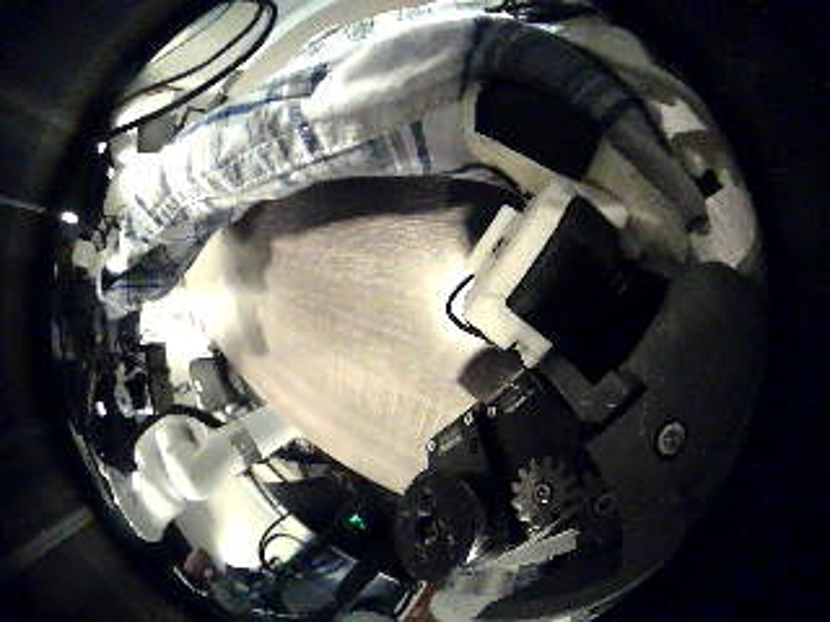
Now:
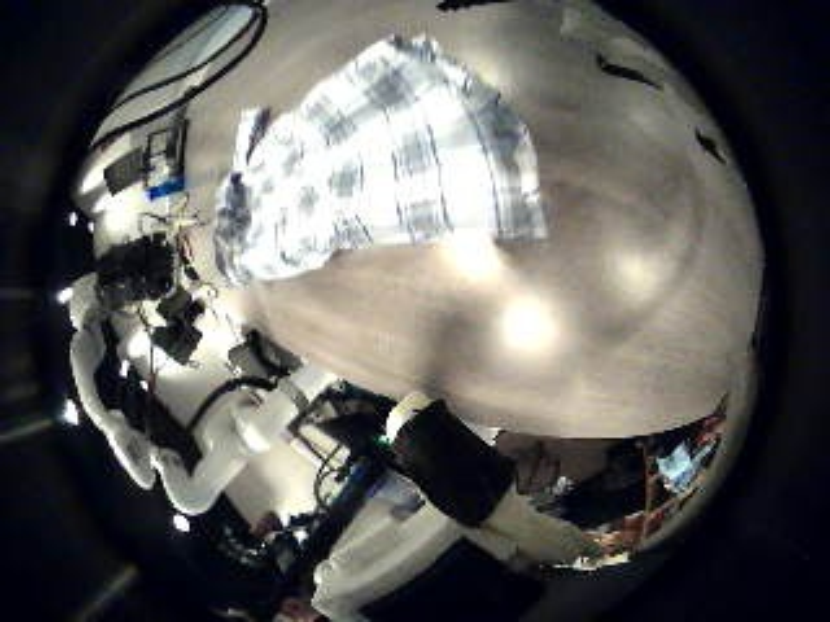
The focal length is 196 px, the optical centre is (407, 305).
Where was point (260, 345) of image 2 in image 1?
[226, 368]
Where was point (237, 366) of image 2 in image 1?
[196, 382]
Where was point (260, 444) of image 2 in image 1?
[192, 492]
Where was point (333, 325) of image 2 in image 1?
[319, 363]
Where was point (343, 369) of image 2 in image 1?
[320, 435]
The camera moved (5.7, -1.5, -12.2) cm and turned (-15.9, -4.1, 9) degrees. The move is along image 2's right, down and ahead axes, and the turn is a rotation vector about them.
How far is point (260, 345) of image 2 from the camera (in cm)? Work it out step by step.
Same point in image 1: (226, 368)
Lens distortion: too large to triangulate
Depth by eye ≈ 146.3 cm
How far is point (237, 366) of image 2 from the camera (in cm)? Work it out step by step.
Same point in image 1: (196, 382)
Lens distortion: too large to triangulate
Depth by eye ≈ 125.8 cm
